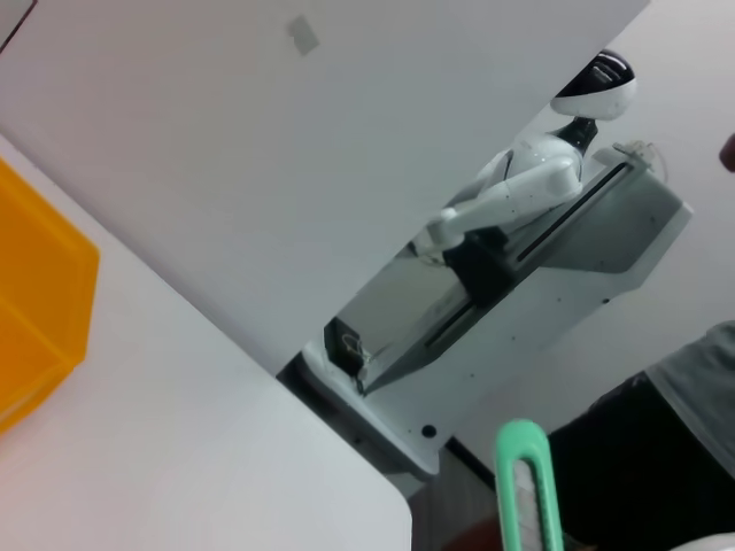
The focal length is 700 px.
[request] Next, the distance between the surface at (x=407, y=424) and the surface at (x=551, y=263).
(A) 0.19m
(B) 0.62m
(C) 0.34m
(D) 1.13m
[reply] B
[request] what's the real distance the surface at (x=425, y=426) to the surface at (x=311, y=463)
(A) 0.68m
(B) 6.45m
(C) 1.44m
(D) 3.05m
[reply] C
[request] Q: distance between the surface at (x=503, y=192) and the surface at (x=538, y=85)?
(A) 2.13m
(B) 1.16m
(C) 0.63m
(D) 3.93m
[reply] B
